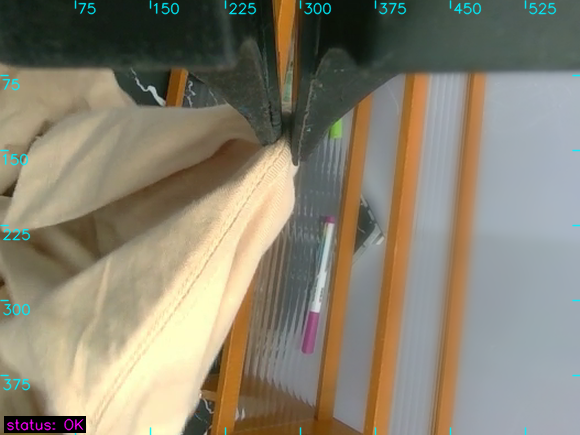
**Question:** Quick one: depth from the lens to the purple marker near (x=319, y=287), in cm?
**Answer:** The purple marker near (x=319, y=287) has a depth from the camera of 44.4cm.

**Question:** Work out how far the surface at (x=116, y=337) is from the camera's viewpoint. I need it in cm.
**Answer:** Relative to the camera, the surface at (x=116, y=337) sits at a depth of 13.9cm.

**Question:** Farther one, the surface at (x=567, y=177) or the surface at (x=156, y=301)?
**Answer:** For the surface at (x=567, y=177) versus the surface at (x=156, y=301), the deeper object is the surface at (x=567, y=177).

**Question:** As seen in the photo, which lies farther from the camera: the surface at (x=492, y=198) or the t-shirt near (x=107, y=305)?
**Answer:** Depth comparison of the surface at (x=492, y=198) and the t-shirt near (x=107, y=305): the farther is the surface at (x=492, y=198).

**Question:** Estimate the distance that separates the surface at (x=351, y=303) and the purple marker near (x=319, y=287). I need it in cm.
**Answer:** Straight-line distance, the surface at (x=351, y=303) to the purple marker near (x=319, y=287): 23.5cm.

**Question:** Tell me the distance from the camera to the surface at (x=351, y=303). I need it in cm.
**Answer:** Measured from the camera, the surface at (x=351, y=303) is 66.3cm away.

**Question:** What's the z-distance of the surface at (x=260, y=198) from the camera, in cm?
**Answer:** Looking through the camera, the surface at (x=260, y=198) is about 13.3cm away.

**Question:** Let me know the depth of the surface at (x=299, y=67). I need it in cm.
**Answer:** The surface at (x=299, y=67) lies at roughly 8.0cm from the camera.

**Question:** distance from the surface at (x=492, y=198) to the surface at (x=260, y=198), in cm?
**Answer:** The vector from the surface at (x=492, y=198) to the surface at (x=260, y=198) has a length of 54.3cm.

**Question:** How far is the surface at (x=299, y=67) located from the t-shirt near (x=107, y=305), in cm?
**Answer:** distance from the surface at (x=299, y=67) to the t-shirt near (x=107, y=305) is roughly 10.7cm

